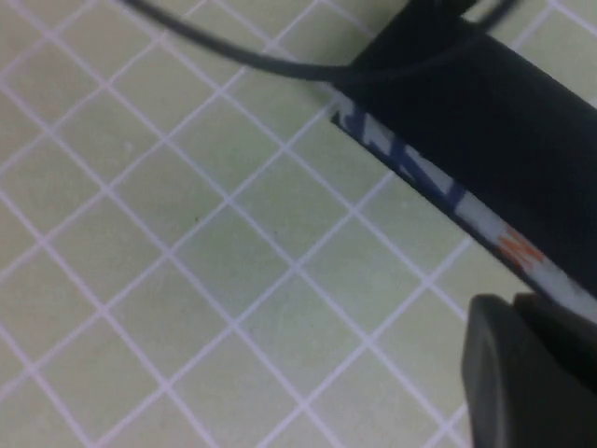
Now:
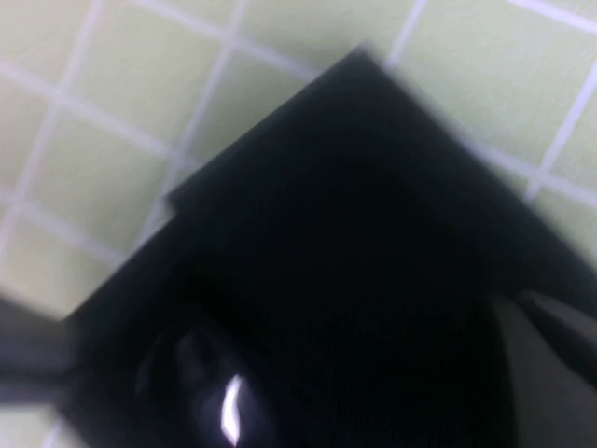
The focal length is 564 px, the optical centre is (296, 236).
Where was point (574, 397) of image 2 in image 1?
on the gripper
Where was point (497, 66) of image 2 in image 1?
out of view
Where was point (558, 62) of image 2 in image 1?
out of view
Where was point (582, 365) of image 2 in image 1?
on the gripper
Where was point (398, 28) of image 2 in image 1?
out of view
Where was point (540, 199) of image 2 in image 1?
out of view
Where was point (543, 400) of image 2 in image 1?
on the gripper
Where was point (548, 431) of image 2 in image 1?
on the gripper
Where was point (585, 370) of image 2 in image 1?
on the gripper
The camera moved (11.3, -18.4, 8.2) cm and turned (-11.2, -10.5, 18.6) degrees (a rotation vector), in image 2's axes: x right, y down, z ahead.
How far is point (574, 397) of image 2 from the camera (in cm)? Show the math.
Match in image 1: it moves with the camera, so can't triangulate
Estimated depth ≈ 7.9 cm
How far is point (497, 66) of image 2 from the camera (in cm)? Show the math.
Match in image 1: out of view, so can't triangulate
Estimated depth ≈ 16.8 cm
